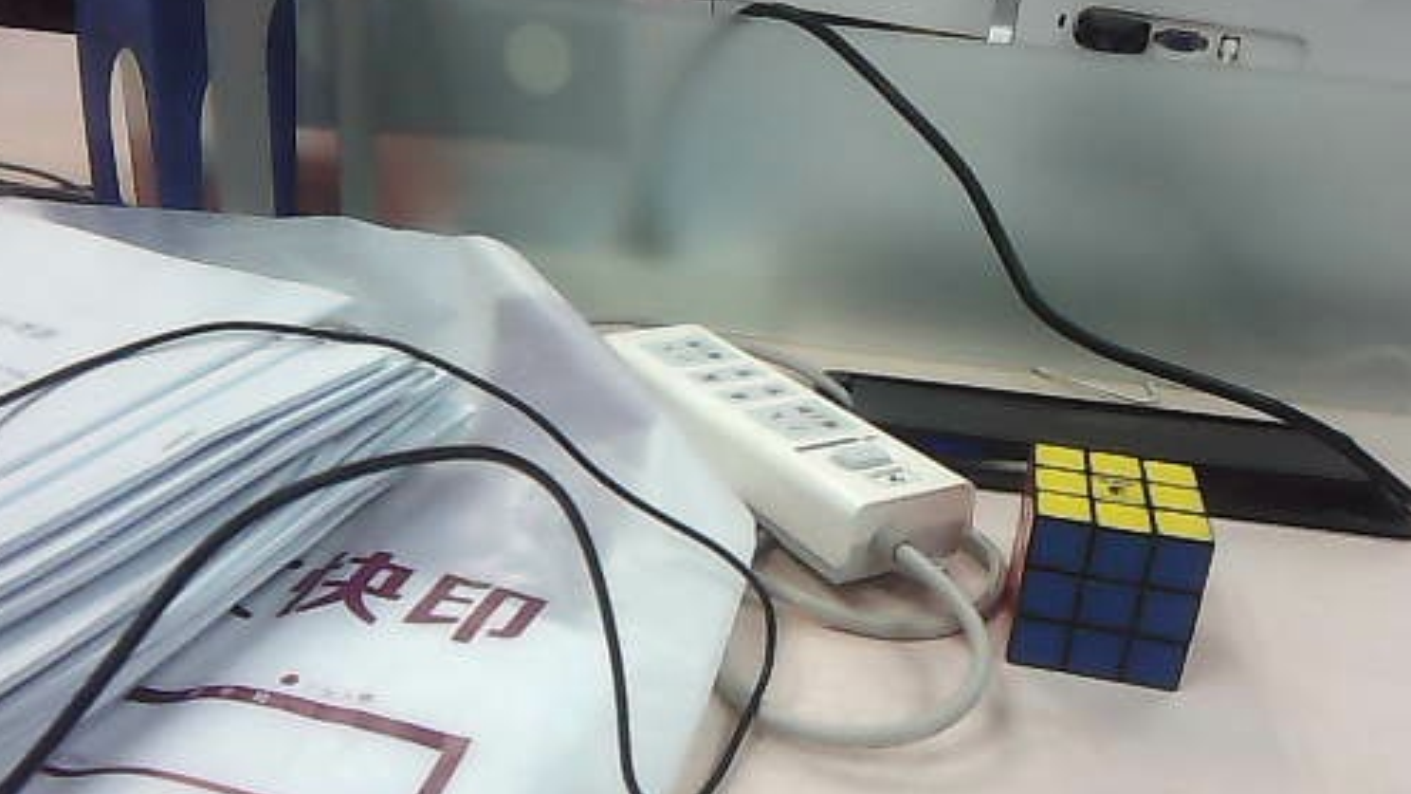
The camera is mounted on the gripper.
<question>Estimate, in the real 3D scene, the distance from the coloured puzzle cube at [1125, 542] to the white power strip at [846, 493].</question>
<answer>About 9.4 centimetres</answer>
<question>I'm curious how wide the coloured puzzle cube at [1125, 542] is.</question>
<answer>About 5.7 centimetres</answer>
<question>what is distance of the white power strip at [846, 493] to the camera</question>
<answer>About 44.6 centimetres</answer>
